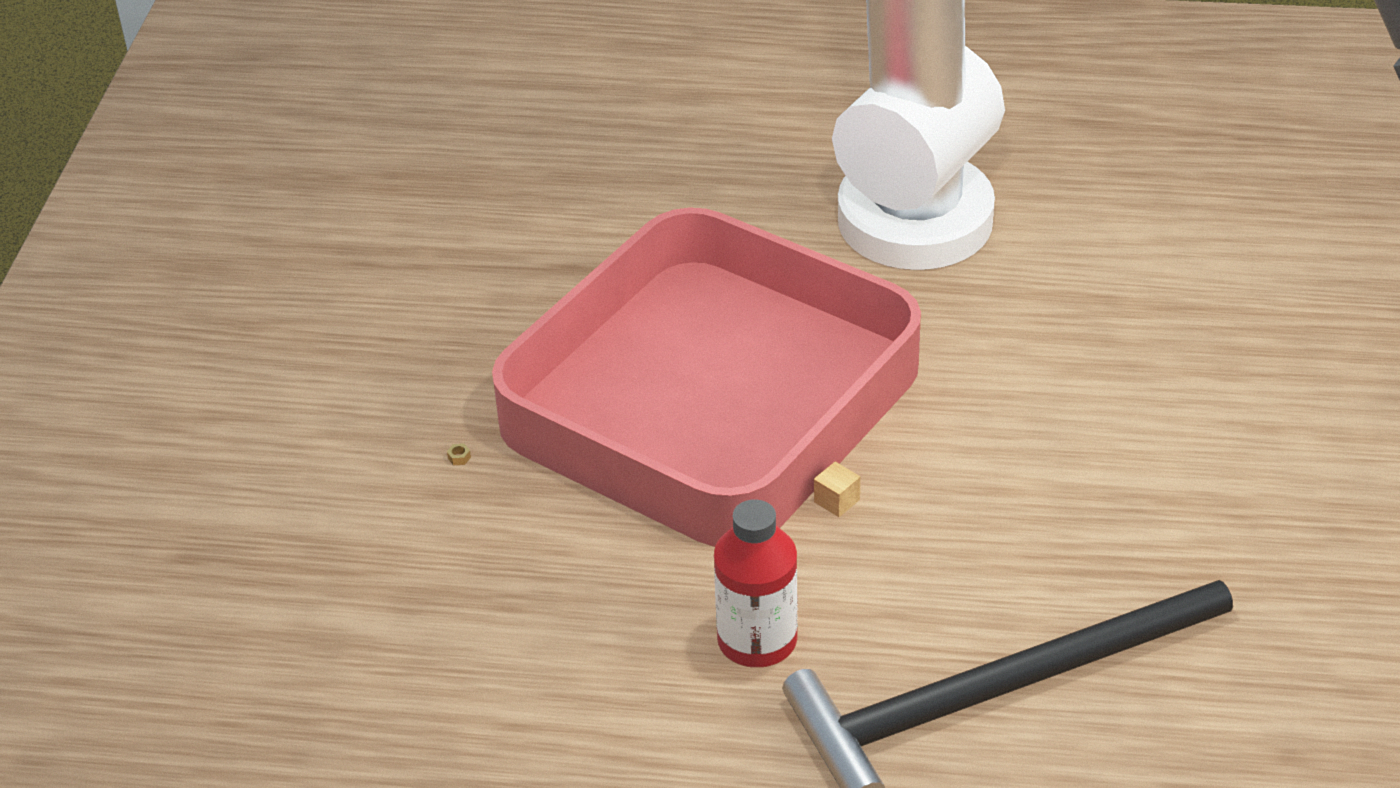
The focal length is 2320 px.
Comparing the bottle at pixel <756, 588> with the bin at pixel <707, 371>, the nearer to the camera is the bottle.
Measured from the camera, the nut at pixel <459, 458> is one hundred eighty-three centimetres away.
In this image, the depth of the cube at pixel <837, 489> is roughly one hundred seventy-seven centimetres.
